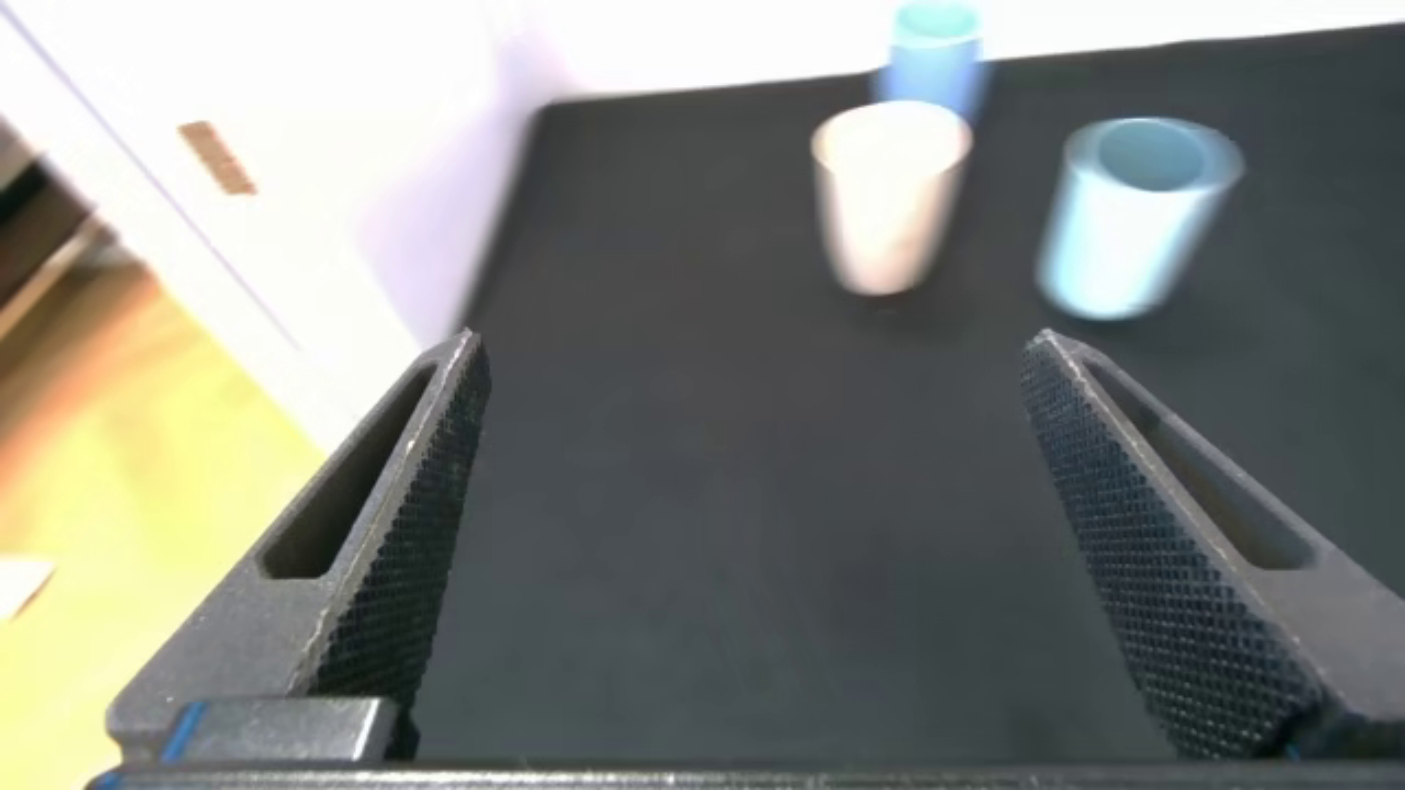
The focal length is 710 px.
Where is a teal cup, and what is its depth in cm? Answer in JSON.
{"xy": [1131, 216], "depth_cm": 37.3}
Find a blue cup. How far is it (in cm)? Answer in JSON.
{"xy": [934, 51], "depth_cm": 47.9}
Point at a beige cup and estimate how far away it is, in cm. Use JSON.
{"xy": [890, 194], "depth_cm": 40.7}
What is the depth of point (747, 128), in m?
0.644
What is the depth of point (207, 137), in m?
0.328
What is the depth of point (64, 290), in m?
2.006
